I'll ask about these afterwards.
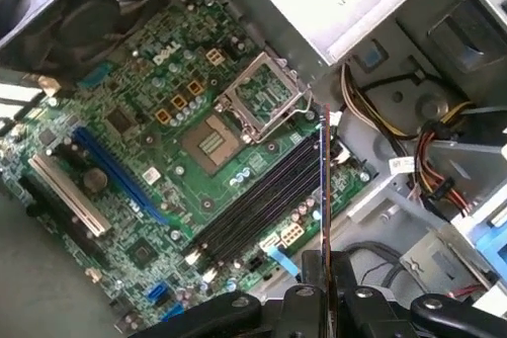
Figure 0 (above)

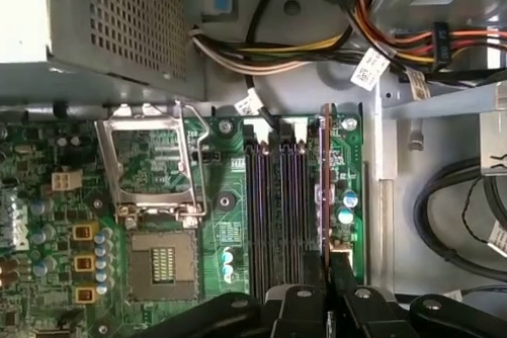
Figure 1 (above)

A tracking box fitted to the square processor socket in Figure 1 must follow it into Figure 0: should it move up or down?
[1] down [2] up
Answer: 2
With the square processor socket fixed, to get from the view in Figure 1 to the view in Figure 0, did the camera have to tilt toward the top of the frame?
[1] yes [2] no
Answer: 2
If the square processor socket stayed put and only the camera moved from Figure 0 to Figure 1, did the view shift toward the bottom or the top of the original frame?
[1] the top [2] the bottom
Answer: 1
